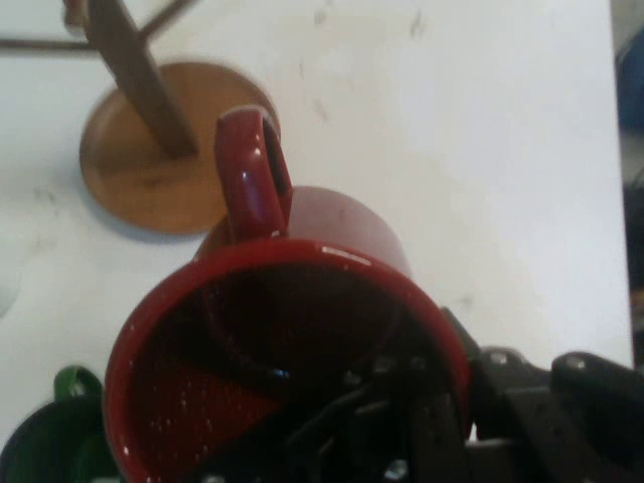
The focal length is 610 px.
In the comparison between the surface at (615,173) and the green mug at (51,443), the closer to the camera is the green mug at (51,443).
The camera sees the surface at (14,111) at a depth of 0.499 meters.
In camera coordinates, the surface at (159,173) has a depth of 0.453 meters.
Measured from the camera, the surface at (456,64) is 0.488 meters away.
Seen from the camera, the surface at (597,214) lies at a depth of 0.438 meters.
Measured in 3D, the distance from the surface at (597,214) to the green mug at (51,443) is 0.389 meters.
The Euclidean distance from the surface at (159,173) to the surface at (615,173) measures 0.335 meters.
